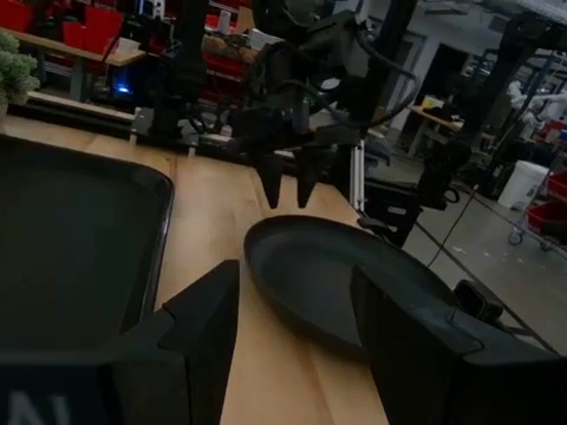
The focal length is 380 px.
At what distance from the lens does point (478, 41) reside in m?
4.938

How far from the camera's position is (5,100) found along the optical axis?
0.572m

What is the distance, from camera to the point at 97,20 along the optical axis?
2.158m

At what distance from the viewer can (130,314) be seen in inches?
12.76

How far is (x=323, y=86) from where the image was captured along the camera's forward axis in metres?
0.477

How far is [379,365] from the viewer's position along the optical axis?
3.52 inches

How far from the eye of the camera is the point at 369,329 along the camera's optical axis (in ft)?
0.308

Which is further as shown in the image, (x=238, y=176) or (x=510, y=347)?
(x=238, y=176)

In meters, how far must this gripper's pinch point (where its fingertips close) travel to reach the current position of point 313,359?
0.265

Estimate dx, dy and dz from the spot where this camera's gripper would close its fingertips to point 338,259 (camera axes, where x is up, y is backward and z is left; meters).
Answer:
(-0.044, -0.420, -0.070)

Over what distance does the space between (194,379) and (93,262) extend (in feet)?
1.166

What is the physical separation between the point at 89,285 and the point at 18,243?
0.290ft

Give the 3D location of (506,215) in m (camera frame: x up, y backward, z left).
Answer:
(-0.034, -4.533, -2.581)

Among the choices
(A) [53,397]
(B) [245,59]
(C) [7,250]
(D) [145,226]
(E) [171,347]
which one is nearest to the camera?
(A) [53,397]

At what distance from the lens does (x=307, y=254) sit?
0.515 metres

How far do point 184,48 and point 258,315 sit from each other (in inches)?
18.97

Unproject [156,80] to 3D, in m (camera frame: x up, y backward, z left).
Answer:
(0.237, -0.677, 0.228)

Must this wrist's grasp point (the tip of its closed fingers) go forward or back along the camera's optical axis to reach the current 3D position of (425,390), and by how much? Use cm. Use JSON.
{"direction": "back", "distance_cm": 4.0}

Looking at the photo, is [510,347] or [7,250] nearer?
[510,347]

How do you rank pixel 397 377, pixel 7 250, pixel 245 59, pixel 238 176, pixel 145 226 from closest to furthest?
pixel 397 377
pixel 7 250
pixel 145 226
pixel 238 176
pixel 245 59

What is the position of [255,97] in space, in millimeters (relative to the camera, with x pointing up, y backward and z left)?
(151, -500, 37)

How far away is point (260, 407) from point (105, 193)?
13.60 inches

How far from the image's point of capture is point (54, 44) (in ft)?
6.787

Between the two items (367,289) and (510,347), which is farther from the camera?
(367,289)

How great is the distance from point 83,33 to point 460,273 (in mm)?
3017

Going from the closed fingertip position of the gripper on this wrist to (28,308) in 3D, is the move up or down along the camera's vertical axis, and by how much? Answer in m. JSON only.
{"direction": "down", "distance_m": 0.058}

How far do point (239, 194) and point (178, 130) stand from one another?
0.204 metres
